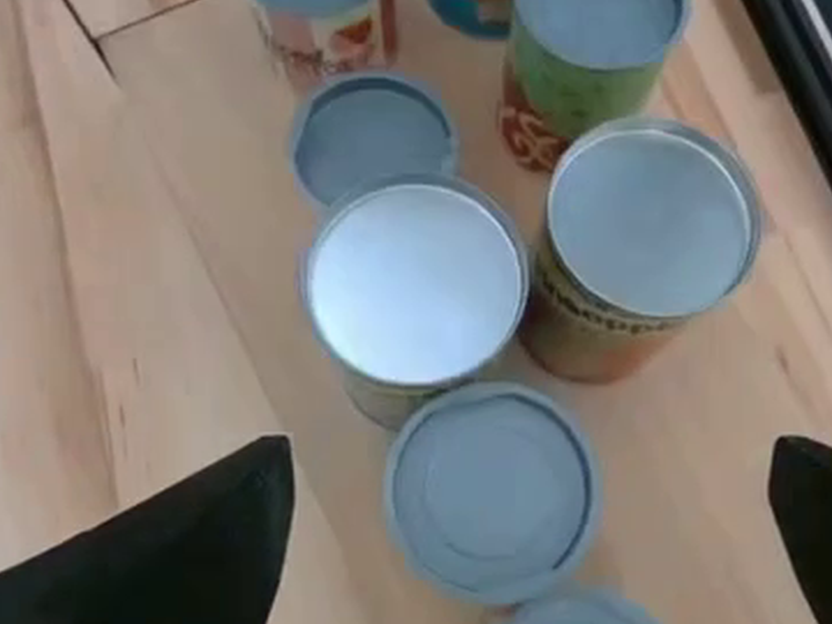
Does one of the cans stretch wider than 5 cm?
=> yes
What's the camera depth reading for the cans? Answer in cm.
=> 22.5 cm
